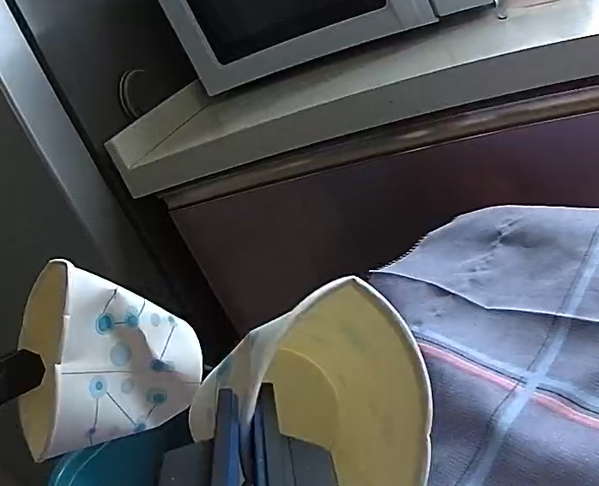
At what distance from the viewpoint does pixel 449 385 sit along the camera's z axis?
247mm

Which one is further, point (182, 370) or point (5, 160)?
point (5, 160)

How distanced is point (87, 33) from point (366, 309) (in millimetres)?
689

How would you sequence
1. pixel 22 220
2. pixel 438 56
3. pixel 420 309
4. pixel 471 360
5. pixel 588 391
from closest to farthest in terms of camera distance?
pixel 588 391
pixel 471 360
pixel 420 309
pixel 438 56
pixel 22 220

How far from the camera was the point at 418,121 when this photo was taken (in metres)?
0.522

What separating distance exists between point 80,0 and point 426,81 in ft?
1.668

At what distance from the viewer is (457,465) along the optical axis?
8.47 inches

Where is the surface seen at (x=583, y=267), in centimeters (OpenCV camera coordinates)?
(16.5, 1.1, 27.3)

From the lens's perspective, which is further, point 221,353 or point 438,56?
point 221,353

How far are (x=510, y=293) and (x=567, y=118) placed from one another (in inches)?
10.64

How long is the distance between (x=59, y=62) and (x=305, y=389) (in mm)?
621

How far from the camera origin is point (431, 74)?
0.486 metres

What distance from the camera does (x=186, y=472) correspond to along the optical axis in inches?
3.52

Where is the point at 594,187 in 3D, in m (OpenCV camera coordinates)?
(0.310, -0.062, 0.489)

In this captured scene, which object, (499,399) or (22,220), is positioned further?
(22,220)

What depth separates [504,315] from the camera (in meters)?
0.278

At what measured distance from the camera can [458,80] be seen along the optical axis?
479 millimetres

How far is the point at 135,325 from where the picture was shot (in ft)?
0.704

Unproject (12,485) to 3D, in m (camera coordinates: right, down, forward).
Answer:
(-0.886, 0.758, 1.342)

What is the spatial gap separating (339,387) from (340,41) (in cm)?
61.8

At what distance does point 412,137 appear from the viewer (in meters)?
0.530

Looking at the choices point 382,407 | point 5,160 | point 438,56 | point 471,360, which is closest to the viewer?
point 382,407

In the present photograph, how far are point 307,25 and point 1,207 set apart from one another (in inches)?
19.47
